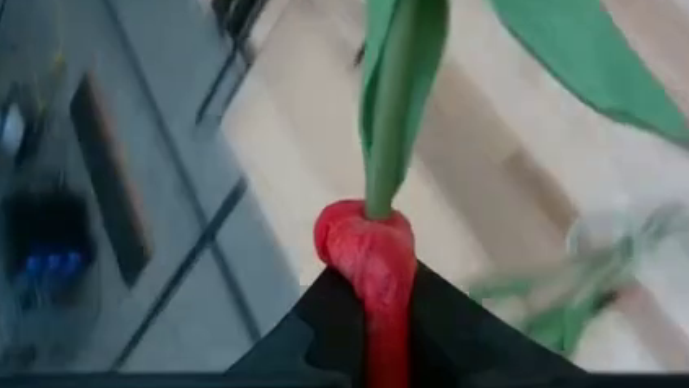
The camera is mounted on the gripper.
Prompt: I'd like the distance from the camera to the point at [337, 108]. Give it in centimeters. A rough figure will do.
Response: Approximately 51 cm.

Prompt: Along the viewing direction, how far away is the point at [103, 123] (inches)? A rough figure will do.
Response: Approximately 127 in.

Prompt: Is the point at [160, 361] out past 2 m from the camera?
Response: Yes.

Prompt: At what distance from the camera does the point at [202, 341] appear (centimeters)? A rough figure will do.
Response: Approximately 254 cm.

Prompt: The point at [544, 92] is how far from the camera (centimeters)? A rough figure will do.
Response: Approximately 52 cm.

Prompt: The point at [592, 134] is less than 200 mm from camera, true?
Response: No.

